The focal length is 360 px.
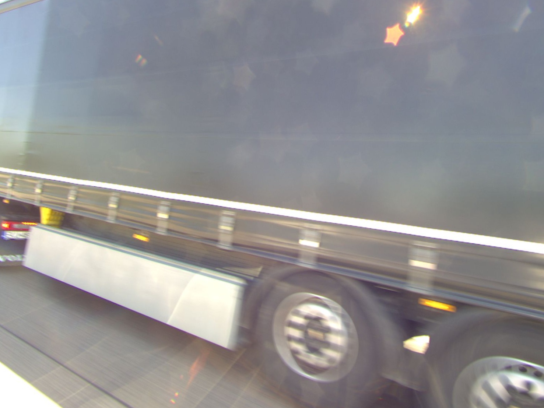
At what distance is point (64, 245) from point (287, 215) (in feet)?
12.6

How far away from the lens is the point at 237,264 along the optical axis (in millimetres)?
3619

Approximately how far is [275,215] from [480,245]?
1.40m

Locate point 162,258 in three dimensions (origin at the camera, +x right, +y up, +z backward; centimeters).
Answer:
(-119, -58, -402)

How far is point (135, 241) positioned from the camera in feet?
15.0

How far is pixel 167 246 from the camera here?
4.22 m

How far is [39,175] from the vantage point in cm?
485

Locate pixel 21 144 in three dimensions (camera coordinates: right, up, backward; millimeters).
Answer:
(-3436, 792, -5159)

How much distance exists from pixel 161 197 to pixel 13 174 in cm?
309

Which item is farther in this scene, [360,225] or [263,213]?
[263,213]

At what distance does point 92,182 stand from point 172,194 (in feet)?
4.28

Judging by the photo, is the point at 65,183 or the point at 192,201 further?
the point at 65,183

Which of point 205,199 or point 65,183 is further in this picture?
point 65,183

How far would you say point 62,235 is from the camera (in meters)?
5.01

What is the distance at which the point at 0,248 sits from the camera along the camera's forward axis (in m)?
5.31

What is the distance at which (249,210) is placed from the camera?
2.92m

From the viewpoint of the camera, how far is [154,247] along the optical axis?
14.3 feet

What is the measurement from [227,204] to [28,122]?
3749 millimetres

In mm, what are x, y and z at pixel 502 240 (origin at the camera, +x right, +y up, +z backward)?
(1251, -192, -1915)

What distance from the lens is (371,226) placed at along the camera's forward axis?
2286 millimetres

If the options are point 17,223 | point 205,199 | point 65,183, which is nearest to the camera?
point 205,199

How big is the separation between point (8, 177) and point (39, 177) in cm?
59

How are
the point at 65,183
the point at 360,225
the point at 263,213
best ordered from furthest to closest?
the point at 65,183, the point at 263,213, the point at 360,225
